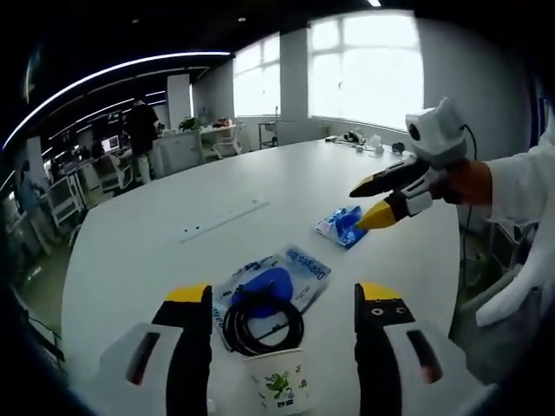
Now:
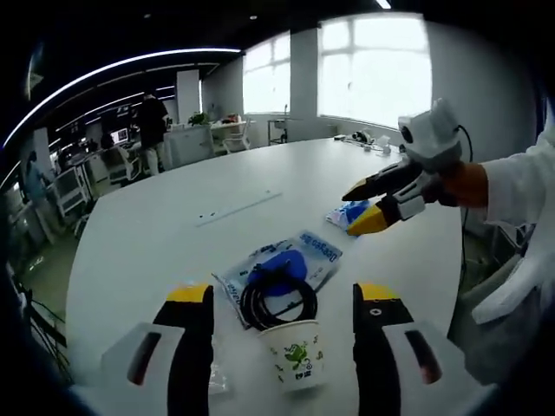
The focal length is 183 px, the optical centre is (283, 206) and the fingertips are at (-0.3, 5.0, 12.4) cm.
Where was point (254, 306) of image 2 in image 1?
[237, 329]
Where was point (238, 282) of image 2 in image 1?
[220, 304]
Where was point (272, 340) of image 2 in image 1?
[254, 367]
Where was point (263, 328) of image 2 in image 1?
[247, 352]
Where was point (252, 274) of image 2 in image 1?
[235, 295]
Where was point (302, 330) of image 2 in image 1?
[283, 360]
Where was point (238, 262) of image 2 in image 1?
[222, 281]
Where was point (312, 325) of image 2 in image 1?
[295, 354]
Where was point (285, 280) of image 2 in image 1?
[270, 301]
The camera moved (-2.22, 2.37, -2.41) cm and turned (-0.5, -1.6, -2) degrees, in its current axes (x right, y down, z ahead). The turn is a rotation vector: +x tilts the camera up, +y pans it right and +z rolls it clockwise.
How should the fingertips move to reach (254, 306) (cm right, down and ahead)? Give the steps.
Match in image 1: (237, 329)
Lens distortion: too large to triangulate
Depth by eye ≈ 23.9 cm
Right of the camera ≈ -4.4 cm
Down from the camera ≈ 14.7 cm
From the fingertips = (right, down, depth) - fingertips = (-4.4, 14.7, 23.9) - (-0.3, 5.0, 12.4) = (-4.1, 9.7, 11.5) cm
Between the fingers? no
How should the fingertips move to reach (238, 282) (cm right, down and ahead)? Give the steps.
Match in image 1: (220, 304)
Lens distortion: too large to triangulate
Depth by eye ≈ 28.1 cm
Right of the camera ≈ -7.6 cm
Down from the camera ≈ 12.8 cm
From the fingertips = (right, down, depth) - fingertips = (-7.6, 12.8, 28.1) - (-0.3, 5.0, 12.4) = (-7.3, 7.8, 15.7) cm
Between the fingers? no
